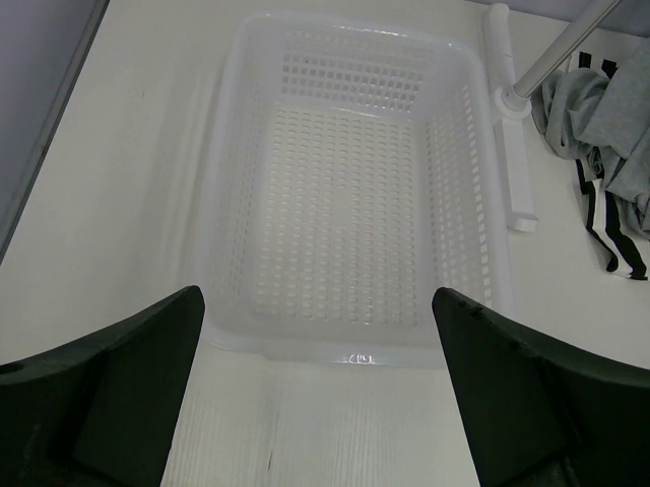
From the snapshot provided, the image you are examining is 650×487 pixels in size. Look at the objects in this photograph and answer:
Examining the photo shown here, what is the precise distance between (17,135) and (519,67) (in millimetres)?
660

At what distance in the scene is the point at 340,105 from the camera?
0.489 meters

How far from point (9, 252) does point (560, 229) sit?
61.0 centimetres

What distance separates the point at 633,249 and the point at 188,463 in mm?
545

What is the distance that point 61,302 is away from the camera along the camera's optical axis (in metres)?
0.375

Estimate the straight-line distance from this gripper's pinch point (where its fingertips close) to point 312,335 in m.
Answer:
0.252

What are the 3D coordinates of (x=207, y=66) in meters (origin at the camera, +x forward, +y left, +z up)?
(0.498, 0.151, 0.229)

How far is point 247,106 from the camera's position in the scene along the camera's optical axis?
40.6 cm

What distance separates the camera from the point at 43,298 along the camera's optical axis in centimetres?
37.4

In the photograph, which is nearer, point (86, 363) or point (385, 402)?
point (86, 363)

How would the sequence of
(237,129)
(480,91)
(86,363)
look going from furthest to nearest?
(480,91), (237,129), (86,363)

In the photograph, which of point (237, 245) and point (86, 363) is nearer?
point (86, 363)

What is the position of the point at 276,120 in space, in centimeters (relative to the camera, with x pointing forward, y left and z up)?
(47.8, 6.0, 15.4)

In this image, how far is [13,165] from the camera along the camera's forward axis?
0.430 m

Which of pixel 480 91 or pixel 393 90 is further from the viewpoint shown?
pixel 393 90

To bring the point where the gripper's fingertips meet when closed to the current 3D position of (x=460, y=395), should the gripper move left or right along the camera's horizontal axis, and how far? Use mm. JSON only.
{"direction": "right", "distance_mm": 45}

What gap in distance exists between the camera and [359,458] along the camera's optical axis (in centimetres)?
36.5

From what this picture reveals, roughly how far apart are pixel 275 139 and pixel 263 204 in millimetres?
88

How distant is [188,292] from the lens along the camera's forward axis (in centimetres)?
13.7

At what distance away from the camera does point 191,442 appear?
350 mm

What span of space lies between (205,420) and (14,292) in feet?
0.719

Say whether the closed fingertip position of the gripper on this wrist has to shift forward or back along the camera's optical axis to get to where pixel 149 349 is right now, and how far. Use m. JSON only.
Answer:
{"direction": "back", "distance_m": 0.045}

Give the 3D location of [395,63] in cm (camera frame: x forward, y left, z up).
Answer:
(44.5, -7.8, 20.8)

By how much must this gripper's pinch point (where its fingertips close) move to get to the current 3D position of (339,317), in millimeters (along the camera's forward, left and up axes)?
(254, -15, -52)

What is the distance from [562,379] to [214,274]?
0.280 meters

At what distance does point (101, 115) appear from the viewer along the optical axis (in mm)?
452

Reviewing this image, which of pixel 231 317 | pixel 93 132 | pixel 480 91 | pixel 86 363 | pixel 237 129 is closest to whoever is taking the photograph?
pixel 86 363
